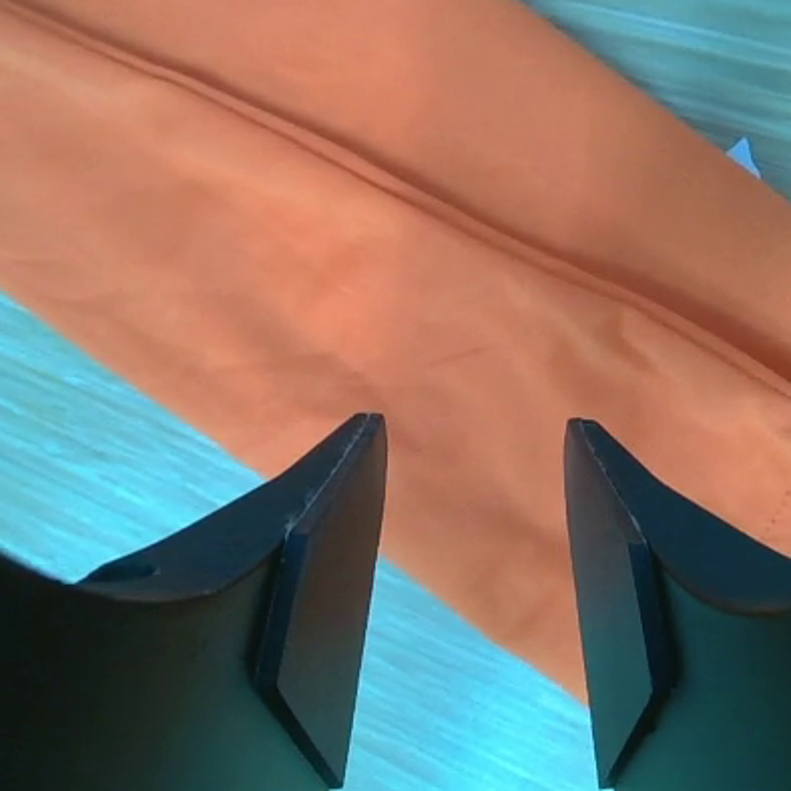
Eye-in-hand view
[request] What is the distance that the fingertips are from the orange cloth at (x=221, y=117)? Measure in meters.
[reply] 0.161 m
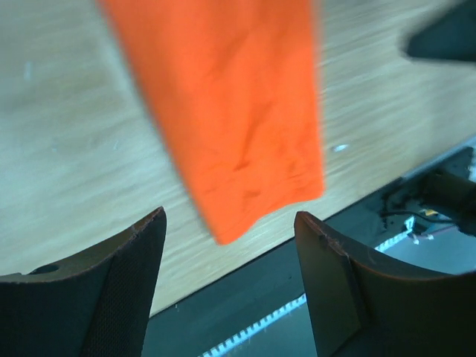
[request] What is the distance that the fingertips are from the orange cloth at (x=224, y=68)? Measure in meters.
[reply] 0.165 m
